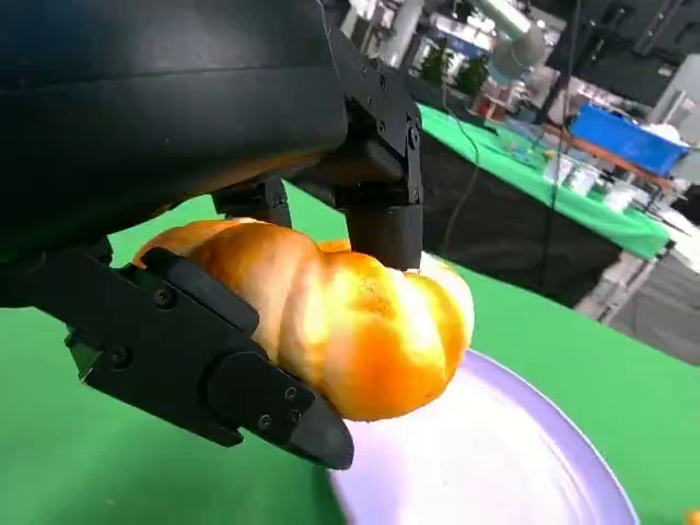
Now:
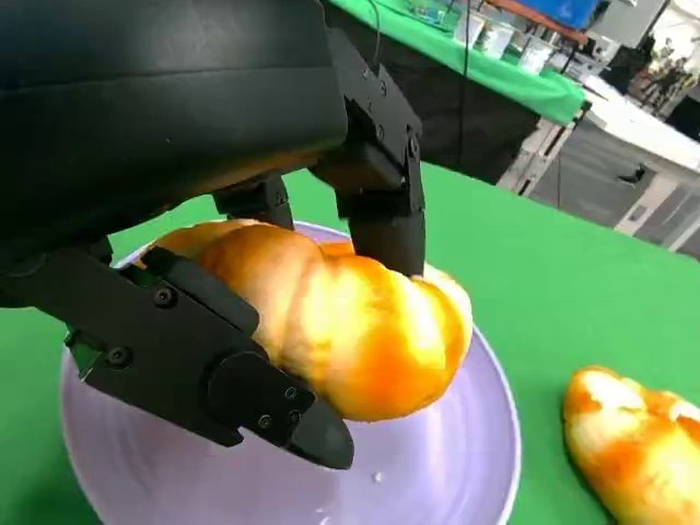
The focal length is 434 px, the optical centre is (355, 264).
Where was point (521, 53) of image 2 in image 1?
[606, 192]
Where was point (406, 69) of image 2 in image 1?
[498, 198]
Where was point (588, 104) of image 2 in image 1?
[672, 243]
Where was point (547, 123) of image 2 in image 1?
[629, 256]
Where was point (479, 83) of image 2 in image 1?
[565, 216]
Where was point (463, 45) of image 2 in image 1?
[552, 182]
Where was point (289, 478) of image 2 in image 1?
out of view
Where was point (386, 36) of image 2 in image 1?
[484, 170]
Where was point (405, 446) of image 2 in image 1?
out of view
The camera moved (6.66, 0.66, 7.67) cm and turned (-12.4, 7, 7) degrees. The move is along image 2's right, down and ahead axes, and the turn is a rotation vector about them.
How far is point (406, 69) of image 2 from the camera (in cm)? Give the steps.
Same point in image 1: (498, 198)
Lens distortion: small
Corrected for the turn = (498, 198) rotated by (12.4, -7, -7) degrees = (433, 86)
Disparity in x = 433 - 406 = 27 px
Pixels from centre = 433 - 355 = 78 px
Depth = (focal length × move right - pixels from centre × move ahead) / disparity = (434 × 6.66 - 78 × 7.67) / 27 = (2890.44 - 598.26) / 27 = 2292.18 / 27 = 84.9 cm
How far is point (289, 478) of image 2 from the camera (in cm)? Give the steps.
Same point in image 1: out of view, so can't triangulate
Estimated depth ≈ 16.7 cm
